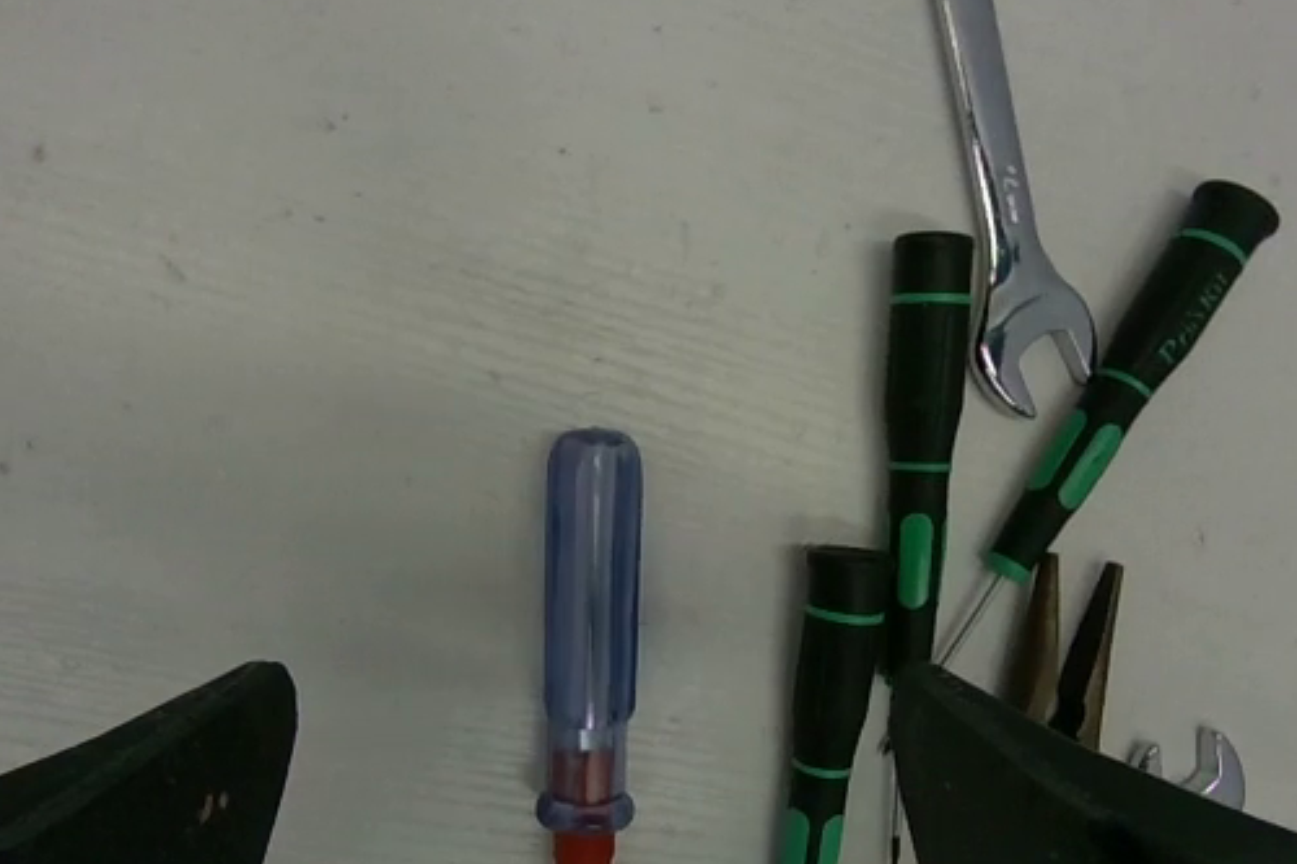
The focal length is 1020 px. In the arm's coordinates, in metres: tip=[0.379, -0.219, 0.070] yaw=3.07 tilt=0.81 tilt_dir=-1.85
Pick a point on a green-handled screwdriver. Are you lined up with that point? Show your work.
Green-handled screwdriver: pixel (1228, 221)
Spot straight below the gripper: (544, 634)
Offset right in the image ~ 0.149 m
Offset up in the image ~ 0.085 m
Image right, in the arm's axes = (cos(yaw), sin(yaw)) = (cos(3.07), sin(3.07)) = (-0.997, 0.072)
Image up, in the arm's axes = (-sin(yaw), cos(yaw)) = (-0.072, -0.997)
Move = offset right * image right + offset up * image up = 0.149 * (-0.997, 0.072) + 0.085 * (-0.072, -0.997) = (-0.155, -0.074) m
New position = tip + move = (0.379, -0.219) + (-0.155, -0.074) = (0.224, -0.293) m
Distance to move = sqrt((-0.155)**2 + (-0.074)**2) = 0.172 m
Lined up (within 0.02 m)? 0.172 >= 0.02, so no
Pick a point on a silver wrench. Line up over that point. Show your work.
Silver wrench: pixel (1025, 299)
Spot straight below the gripper: (544, 634)
Offset right in the image ~ 0.108 m
Offset up in the image ~ 0.069 m
Image right, in the arm's axes = (cos(yaw), sin(yaw)) = (cos(3.07), sin(3.07)) = (-0.997, 0.072)
Image up, in the arm's axes = (-sin(yaw), cos(yaw)) = (-0.072, -0.997)
Move = offset right * image right + offset up * image up = 0.108 * (-0.997, 0.072) + 0.069 * (-0.072, -0.997) = (-0.113, -0.061) m
New position = tip + move = (0.379, -0.219) + (-0.113, -0.061) = (0.266, -0.280) m
Distance to move = sqrt((-0.113)**2 + (-0.061)**2) = 0.128 m
Lined up before the move (within 0.02 m)? 0.128 >= 0.02, so no
